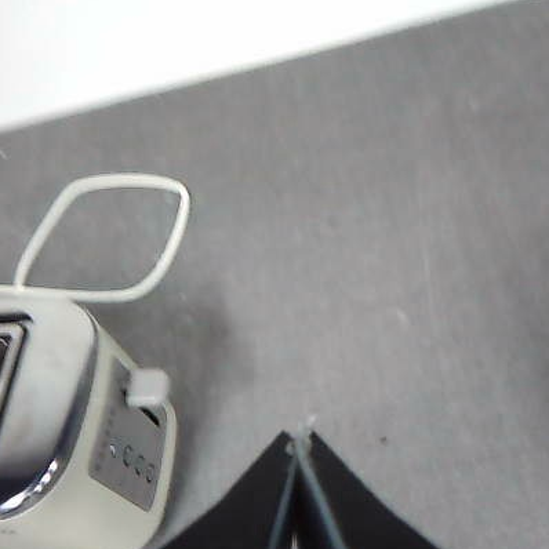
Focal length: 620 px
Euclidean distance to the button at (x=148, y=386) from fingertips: 0.314 m
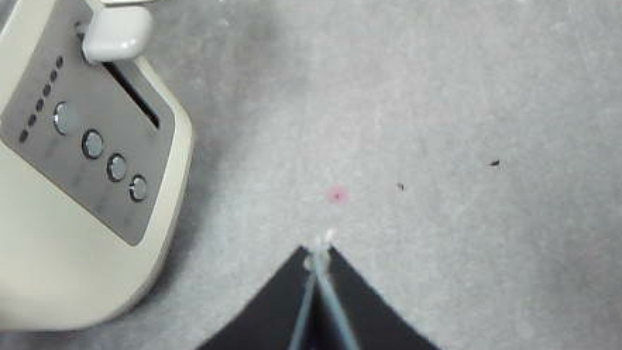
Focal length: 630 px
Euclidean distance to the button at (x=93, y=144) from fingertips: 0.187 m
